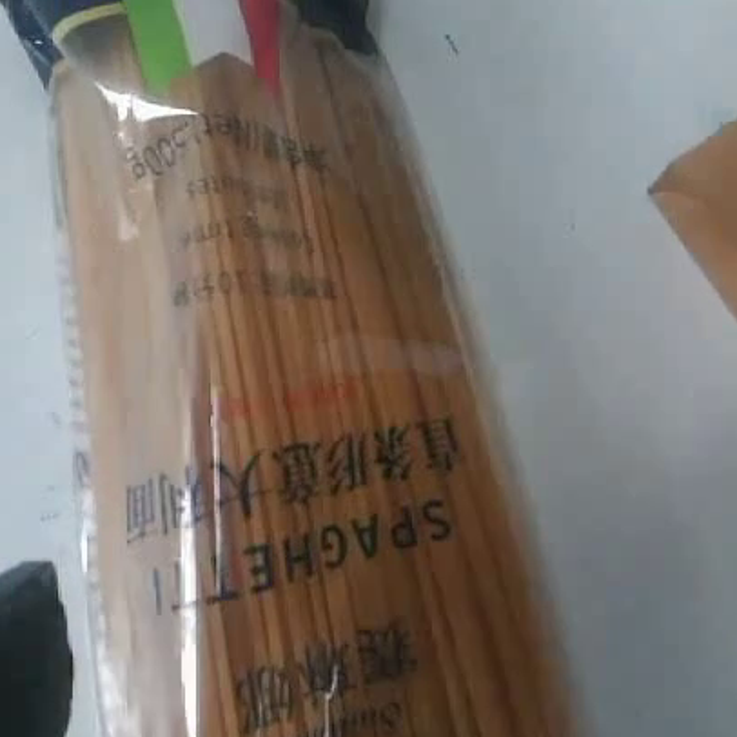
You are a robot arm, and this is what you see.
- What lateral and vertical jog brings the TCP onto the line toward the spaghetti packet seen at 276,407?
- Left 25 mm, up 11 mm
